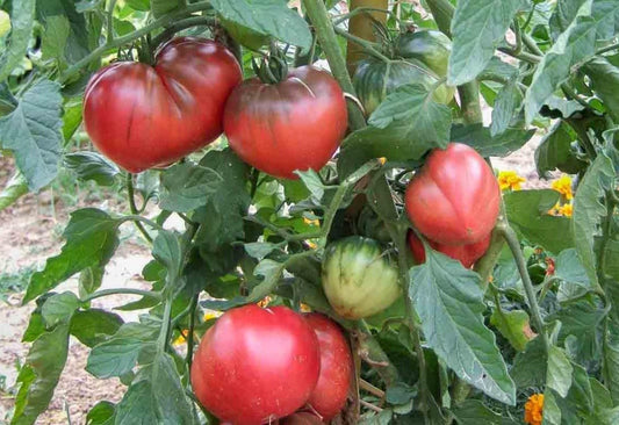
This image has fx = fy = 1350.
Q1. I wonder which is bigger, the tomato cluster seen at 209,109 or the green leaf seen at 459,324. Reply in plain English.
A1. Between the tomato cluster seen at 209,109 and the green leaf seen at 459,324, the physically larger object is the tomato cluster.

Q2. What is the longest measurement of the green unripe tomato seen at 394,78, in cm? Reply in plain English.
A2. The true length of the green unripe tomato seen at 394,78, not its pixel size, is 6.5 centimetres.

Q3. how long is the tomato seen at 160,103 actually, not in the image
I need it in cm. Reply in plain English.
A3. The span of the tomato seen at 160,103 along its longest direction is 10.4 centimetres.

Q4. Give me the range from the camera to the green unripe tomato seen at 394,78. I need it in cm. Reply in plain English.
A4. Relative to the camera, the green unripe tomato seen at 394,78 sits at a depth of 87.2 centimetres.

